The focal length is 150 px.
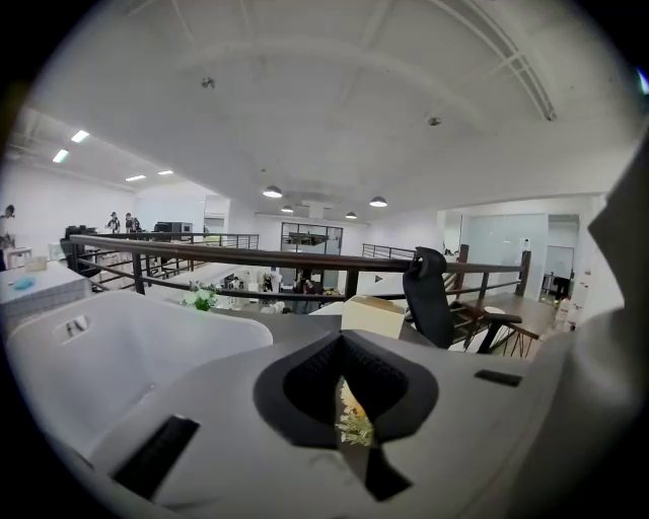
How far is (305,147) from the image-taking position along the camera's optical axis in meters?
3.039

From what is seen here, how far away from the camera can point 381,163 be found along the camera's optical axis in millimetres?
3533

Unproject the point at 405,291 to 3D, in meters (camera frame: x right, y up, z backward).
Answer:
(0.300, -0.146, -0.594)

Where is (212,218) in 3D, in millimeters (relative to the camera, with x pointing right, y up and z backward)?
(-3625, 1146, -3844)

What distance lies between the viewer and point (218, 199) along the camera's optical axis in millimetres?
3760

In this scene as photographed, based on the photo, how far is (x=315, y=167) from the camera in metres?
3.837

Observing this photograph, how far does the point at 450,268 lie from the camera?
35.06 inches

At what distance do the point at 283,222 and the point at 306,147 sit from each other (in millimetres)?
3557

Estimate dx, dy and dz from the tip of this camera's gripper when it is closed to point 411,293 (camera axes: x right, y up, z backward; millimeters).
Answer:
(321, -103, -485)

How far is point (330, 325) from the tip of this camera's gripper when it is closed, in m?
0.519

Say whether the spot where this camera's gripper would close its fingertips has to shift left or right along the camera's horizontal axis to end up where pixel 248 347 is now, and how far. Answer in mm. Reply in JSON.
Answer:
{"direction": "left", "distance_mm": 122}

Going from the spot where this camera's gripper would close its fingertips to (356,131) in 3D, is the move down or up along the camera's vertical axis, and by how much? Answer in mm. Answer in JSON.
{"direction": "up", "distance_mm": 2567}

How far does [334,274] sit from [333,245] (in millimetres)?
1262

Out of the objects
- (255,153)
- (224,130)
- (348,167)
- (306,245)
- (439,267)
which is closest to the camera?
(439,267)

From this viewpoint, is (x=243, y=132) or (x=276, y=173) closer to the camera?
(x=243, y=132)

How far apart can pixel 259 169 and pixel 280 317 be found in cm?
444.1

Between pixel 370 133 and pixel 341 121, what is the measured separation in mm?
665

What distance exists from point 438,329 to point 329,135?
358.6 centimetres

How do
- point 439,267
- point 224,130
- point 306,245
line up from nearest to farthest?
1. point 439,267
2. point 224,130
3. point 306,245

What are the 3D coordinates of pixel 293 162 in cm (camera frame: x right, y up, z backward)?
(-102.5, 244.9, -356.1)

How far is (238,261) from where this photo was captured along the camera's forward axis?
26.56 inches

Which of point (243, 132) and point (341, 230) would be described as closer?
point (243, 132)

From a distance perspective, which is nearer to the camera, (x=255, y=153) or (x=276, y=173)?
(x=255, y=153)

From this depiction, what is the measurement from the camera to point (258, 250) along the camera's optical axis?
0.707m

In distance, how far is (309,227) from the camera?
638.4 centimetres

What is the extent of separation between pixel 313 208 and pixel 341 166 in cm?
221.9

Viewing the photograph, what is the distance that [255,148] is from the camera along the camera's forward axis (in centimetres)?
284.2
